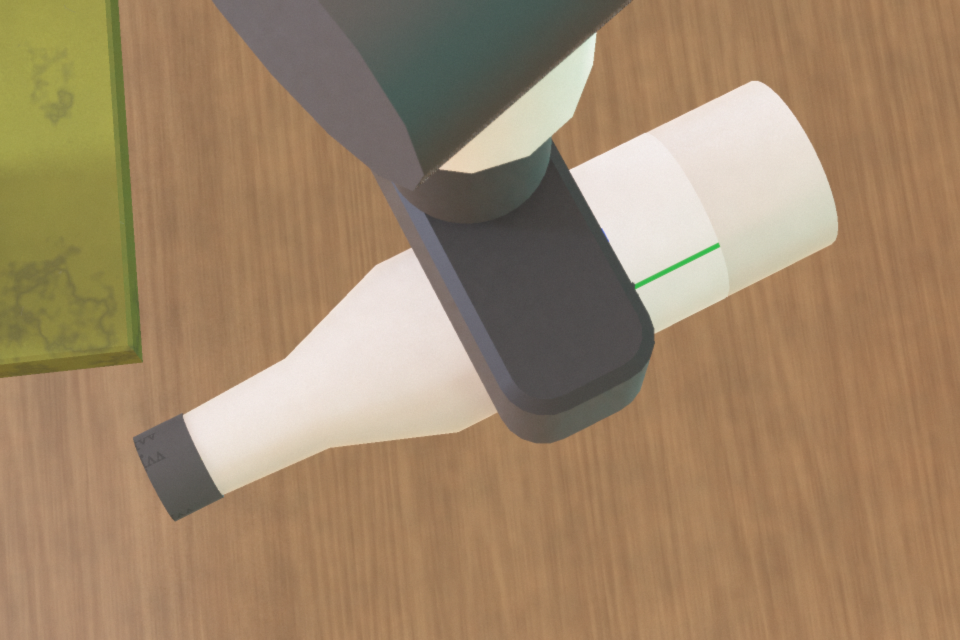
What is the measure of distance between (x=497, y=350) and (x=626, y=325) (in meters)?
0.031

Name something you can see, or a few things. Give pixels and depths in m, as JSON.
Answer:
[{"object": "bottle", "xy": [405, 356], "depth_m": 0.560}]

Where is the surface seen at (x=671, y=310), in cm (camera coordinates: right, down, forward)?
(6.1, -0.3, 58.0)

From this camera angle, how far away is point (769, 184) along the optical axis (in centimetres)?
57.1

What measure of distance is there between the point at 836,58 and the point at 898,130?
9.5cm

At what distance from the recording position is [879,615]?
166.3 centimetres

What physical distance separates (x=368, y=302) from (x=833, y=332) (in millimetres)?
1219

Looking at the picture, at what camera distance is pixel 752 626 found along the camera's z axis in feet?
5.448

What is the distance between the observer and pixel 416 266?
1.872 ft

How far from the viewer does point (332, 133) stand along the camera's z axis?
335 mm

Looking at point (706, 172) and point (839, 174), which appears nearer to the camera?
point (706, 172)

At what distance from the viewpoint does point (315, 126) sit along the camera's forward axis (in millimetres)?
1781

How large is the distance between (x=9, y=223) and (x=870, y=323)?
1.089 meters

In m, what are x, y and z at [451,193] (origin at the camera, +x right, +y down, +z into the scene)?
(-0.006, -0.028, 0.410)

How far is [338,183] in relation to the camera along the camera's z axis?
1767mm

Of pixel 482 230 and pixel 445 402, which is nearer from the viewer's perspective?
pixel 482 230

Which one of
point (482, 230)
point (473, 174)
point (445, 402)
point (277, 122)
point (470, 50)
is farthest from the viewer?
point (277, 122)

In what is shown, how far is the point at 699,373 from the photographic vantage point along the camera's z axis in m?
1.720
